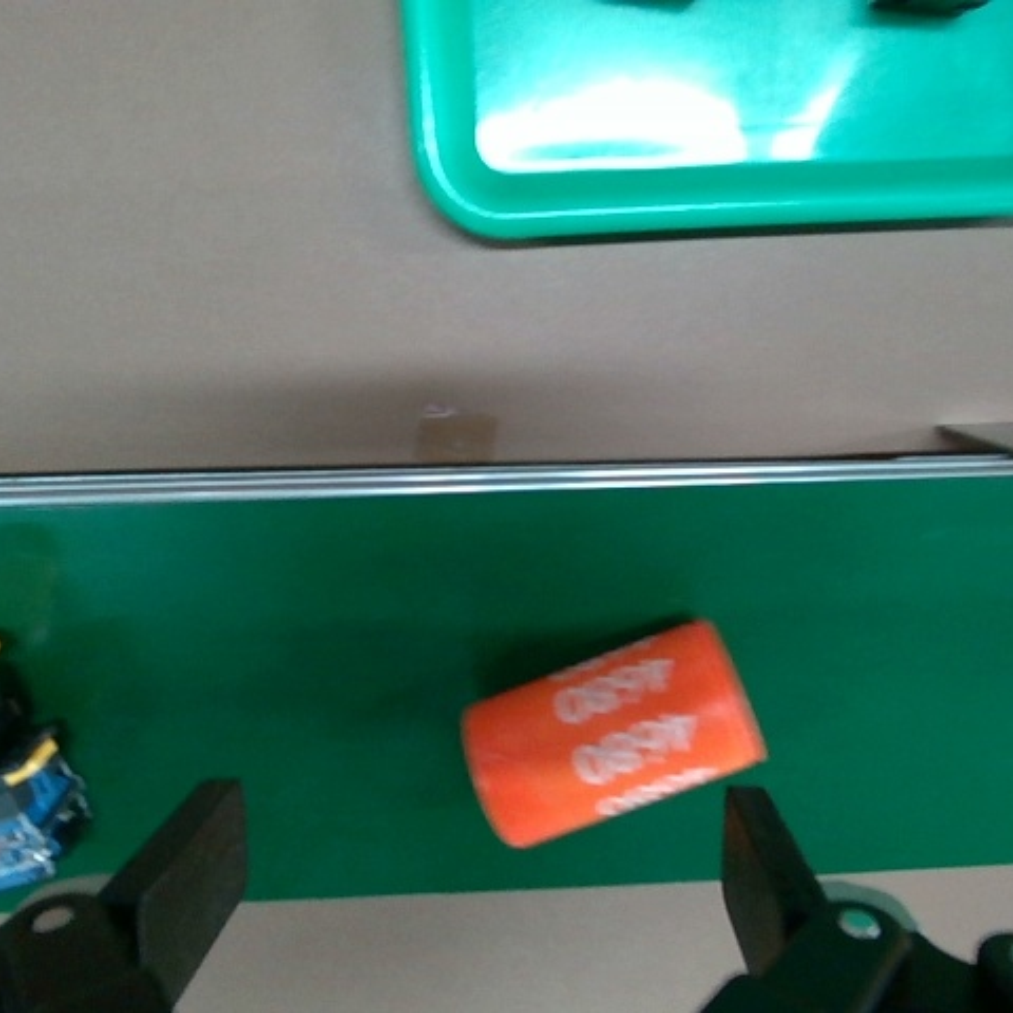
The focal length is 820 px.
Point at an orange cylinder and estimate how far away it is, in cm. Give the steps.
Location: (613, 731)
Opposite edges: (472, 784), (740, 686)
Size in pixels = sqrt((740 - 472)**2 + (784 - 686)**2) = 285 px
True size ~ 8.2 cm
Distance = focal length * true size / size in pixels = 820 * 8.2 / 285 = 23.6 cm
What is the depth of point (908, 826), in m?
0.29
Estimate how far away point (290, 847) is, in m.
0.28
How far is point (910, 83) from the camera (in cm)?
28.6
